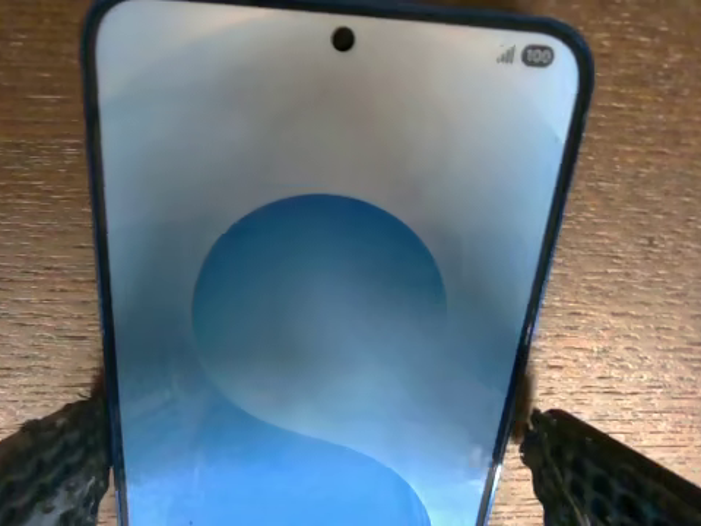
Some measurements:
Query: Which is nearer to the camera, would you say: the point at (519, 471) or the point at (459, 287)?
Result: the point at (459, 287)
Query: So how far away from us is the point at (155, 497) in this picture in mm?
Result: around 94 mm
Query: depth from camera for the point at (587, 336)
[mm]
Result: around 99 mm
Query: Kindly provide the distance between the point at (587, 336) and the point at (519, 471). [mm]
Result: around 35 mm
Query: Tell me how far into the scene the point at (31, 385) sits, measured from the camera. [mm]
Result: around 93 mm
Query: Guess how far the point at (298, 475) is from the lens. [mm]
Result: around 93 mm
